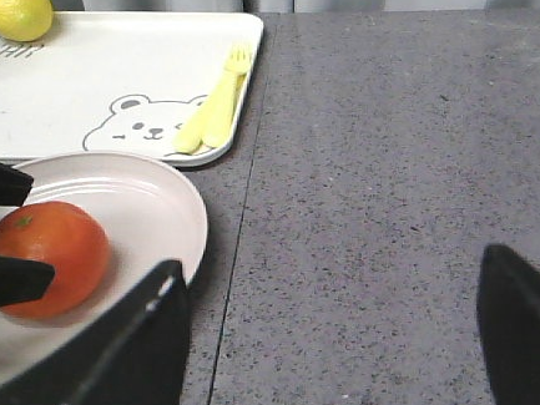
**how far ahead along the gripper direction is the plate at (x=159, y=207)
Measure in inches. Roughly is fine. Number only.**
12

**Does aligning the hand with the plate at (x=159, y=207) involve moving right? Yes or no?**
no

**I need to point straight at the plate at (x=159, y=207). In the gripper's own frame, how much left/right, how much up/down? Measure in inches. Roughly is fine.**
5 to the left, 5 down

